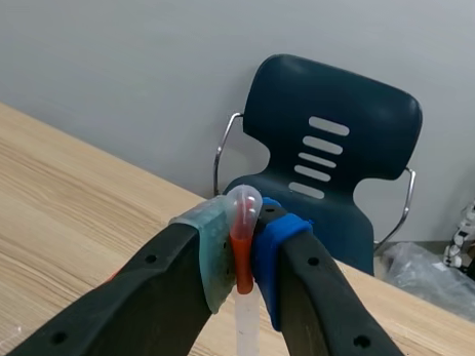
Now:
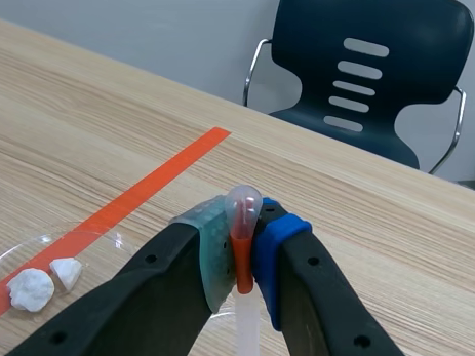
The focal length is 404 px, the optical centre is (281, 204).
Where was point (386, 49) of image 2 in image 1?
[346, 129]
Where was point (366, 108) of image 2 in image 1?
[328, 177]
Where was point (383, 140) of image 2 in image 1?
[342, 207]
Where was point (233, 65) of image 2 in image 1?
[207, 130]
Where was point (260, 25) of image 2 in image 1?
[234, 97]
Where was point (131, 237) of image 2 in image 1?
hidden
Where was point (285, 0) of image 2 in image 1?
[258, 81]
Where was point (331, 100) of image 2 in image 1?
[297, 168]
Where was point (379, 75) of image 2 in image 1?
[339, 151]
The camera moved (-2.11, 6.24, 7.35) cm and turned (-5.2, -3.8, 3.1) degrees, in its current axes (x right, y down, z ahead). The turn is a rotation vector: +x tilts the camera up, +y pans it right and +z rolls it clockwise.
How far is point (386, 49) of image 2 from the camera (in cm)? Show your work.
Match in image 1: (346, 129)
Lens distortion: small
Without the rotation = (346, 129) rotated by (5.2, 3.8, -3.1) degrees = (370, 85)
Disparity in y = 85 - 49 = 36 px
Pixels from centre = 85 - 204 = -119 px
Depth = (focal length × move down - pixels from centre × move ahead) / disparity = (404 × 6.24 - (-119) × 7.35) / 36 = (2520.96 - (-874.65)) / 36 = 3395.61 / 36 = 94.3 cm
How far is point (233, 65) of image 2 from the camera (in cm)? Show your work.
Match in image 1: (207, 130)
Lens distortion: small
Without the rotation = (207, 130) rotated by (5.2, 3.8, -3.1) degrees = (228, 96)
Disparity in y = 96 - 65 = 31 px
Pixels from centre = 96 - 204 = -108 px
Depth = (focal length × move down - pixels from centre × move ahead) / disparity = (404 × 6.24 - (-108) × 7.35) / 31 = (2520.96 - (-793.8)) / 31 = 3314.76 / 31 = 106.9 cm
